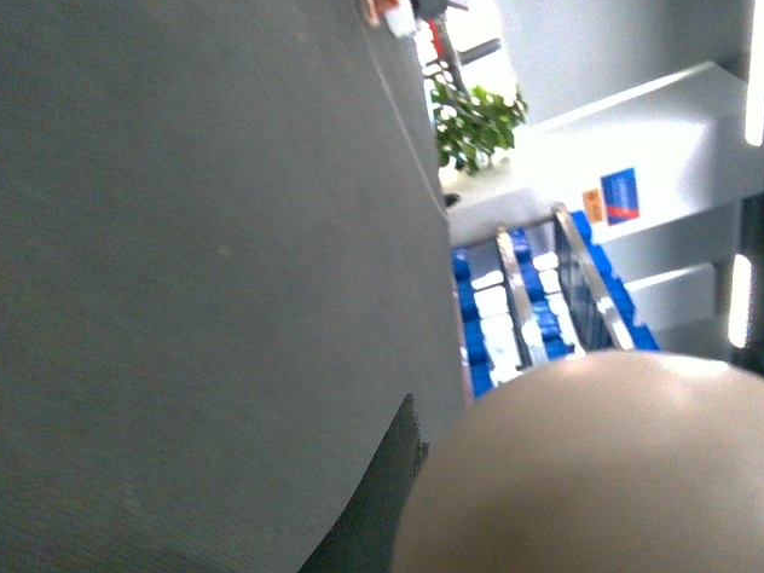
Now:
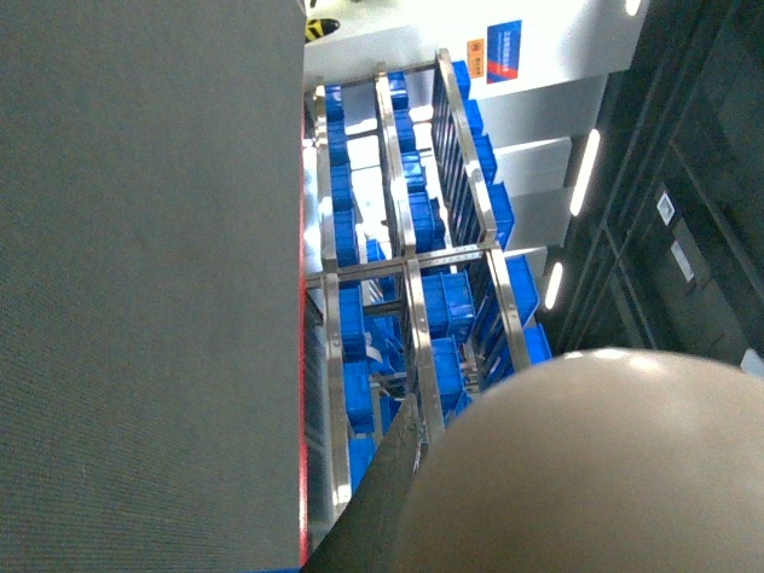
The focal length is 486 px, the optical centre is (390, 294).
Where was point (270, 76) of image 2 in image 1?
[430, 291]
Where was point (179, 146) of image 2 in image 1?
[388, 386]
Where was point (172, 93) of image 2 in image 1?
[381, 345]
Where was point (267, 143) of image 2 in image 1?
[434, 350]
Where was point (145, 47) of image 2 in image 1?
[366, 320]
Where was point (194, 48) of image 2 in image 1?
[388, 301]
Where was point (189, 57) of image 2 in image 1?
[386, 310]
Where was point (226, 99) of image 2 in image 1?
[408, 329]
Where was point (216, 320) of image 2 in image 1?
hidden
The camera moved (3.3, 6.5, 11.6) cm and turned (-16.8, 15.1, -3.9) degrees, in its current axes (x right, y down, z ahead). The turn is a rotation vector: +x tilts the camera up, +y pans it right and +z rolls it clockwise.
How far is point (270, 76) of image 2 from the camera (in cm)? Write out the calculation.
Same point in image 1: (430, 291)
Lens distortion: small
Corrected for the turn = (430, 291) rotated by (16.8, -15.1, 3.9) degrees = (304, 141)
Disparity in y = 141 - 76 = 65 px
Pixels from centre = 141 - 294 = -153 px
Depth = (focal length * move down - pixels from centre * move ahead) / disparity = (486 * 6.5 - (-153) * 11.6) / 65 = (3159 - (-1774.8)) / 65 = 4933.8 / 65 = 75.9 cm
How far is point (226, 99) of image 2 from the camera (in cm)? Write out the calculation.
Same point in image 1: (408, 329)
Lens distortion: small
Corrected for the turn = (408, 329) rotated by (16.8, -15.1, 3.9) degrees = (279, 180)
Disparity in y = 180 - 99 = 81 px
Pixels from centre = 180 - 294 = -114 px
Depth = (focal length * move down - pixels from centre * move ahead) / disparity = (486 * 6.5 - (-114) * 11.6) / 81 = (3159 - (-1322.4)) / 81 = 4481.4 / 81 = 55.3 cm
